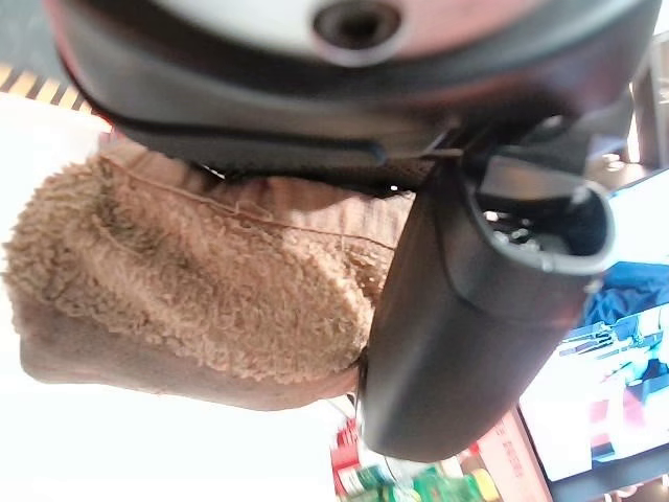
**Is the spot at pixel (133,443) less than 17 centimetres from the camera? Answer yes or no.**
No.

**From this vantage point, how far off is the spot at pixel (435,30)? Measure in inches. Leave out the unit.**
1.8

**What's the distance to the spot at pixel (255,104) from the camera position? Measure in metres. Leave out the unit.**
0.053

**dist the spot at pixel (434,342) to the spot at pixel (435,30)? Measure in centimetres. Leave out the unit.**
5.8

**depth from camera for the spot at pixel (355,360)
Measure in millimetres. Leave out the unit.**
95

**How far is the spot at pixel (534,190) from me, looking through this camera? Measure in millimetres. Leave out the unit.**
62

